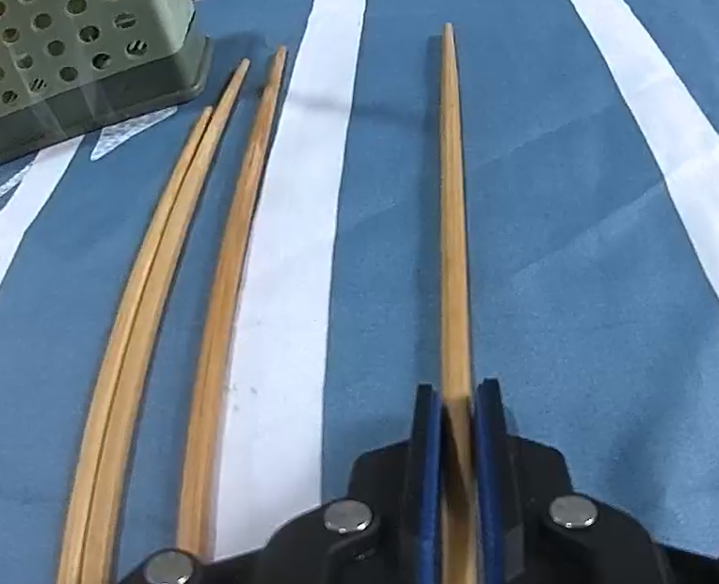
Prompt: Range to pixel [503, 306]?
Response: ~5.8 in

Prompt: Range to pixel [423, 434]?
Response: ~3.9 in

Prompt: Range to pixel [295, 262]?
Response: ~6.7 in

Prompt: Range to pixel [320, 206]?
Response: ~7.2 in

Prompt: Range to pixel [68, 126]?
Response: ~9.6 in

